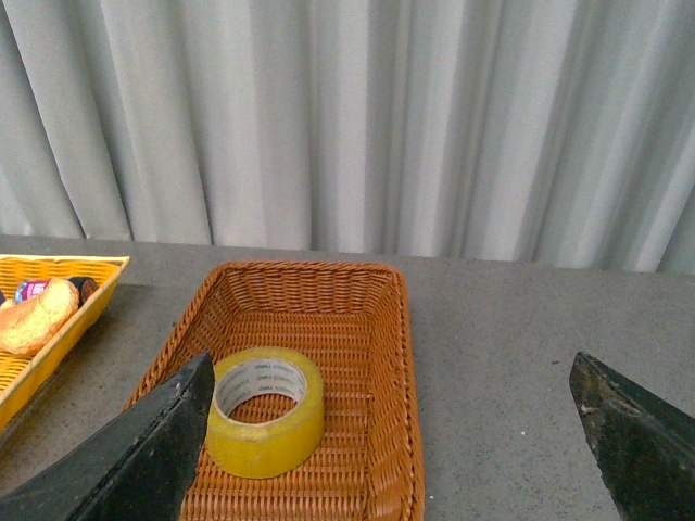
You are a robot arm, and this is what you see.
From the lens, the tape at (260, 448) is about 338 mm away.
Comparing how far the surface at (154, 153) and the basket at (303, 269) are from the camera, the farther is the surface at (154, 153).
In the comparison between the surface at (128, 384) and the surface at (289, 244), the closer to the camera is the surface at (128, 384).
The camera is separated from the surface at (458, 228) by 729 mm.
